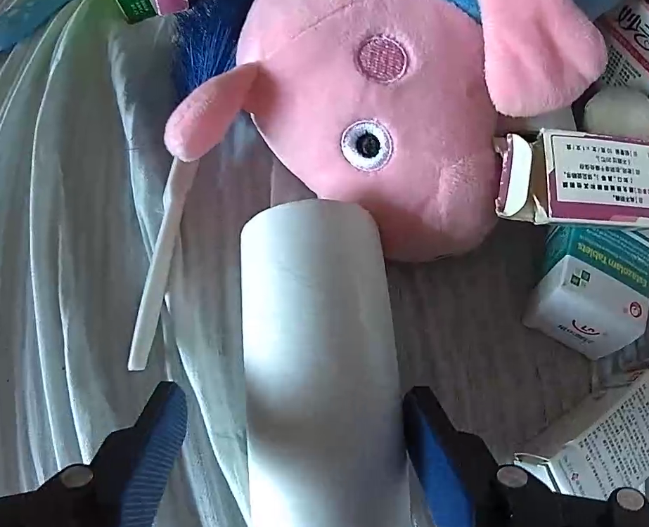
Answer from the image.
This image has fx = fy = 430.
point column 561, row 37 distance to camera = 9 centimetres
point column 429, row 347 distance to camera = 14 centimetres
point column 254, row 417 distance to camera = 11 centimetres
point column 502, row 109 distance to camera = 11 centimetres
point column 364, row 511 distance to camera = 9 centimetres
